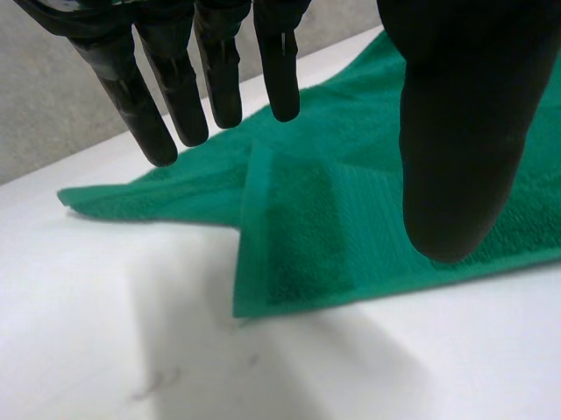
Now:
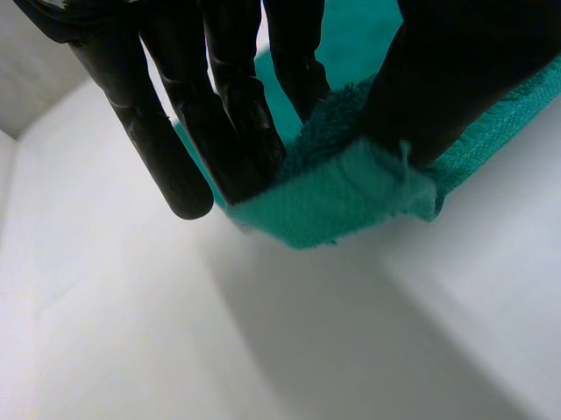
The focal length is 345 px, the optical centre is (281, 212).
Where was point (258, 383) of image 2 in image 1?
out of view
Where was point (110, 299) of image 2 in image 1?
out of view
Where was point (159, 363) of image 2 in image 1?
out of view
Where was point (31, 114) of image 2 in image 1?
out of view
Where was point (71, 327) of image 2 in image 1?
out of view
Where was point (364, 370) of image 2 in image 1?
out of view
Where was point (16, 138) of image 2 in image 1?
out of view
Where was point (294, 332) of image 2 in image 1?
out of view
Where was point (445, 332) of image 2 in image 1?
out of view
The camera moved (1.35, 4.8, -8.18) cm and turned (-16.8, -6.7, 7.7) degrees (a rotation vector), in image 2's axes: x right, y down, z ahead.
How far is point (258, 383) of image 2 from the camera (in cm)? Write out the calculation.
Match in image 1: out of view, so can't triangulate
Depth by eye ≈ 21.3 cm
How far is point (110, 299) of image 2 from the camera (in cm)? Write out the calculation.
Match in image 1: out of view, so can't triangulate
Depth by eye ≈ 29.7 cm
